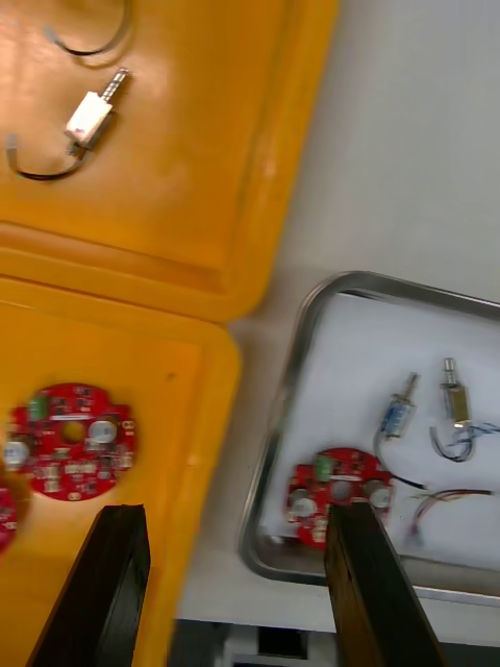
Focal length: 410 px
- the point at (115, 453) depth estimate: 31 centimetres.
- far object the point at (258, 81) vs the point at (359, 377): The point at (359, 377).
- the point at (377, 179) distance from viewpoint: 28 centimetres.
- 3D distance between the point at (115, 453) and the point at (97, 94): 25 centimetres.
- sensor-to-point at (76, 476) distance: 31 centimetres.
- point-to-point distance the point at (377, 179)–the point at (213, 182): 11 centimetres.
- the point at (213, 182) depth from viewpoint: 27 centimetres.
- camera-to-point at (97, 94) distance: 25 centimetres.
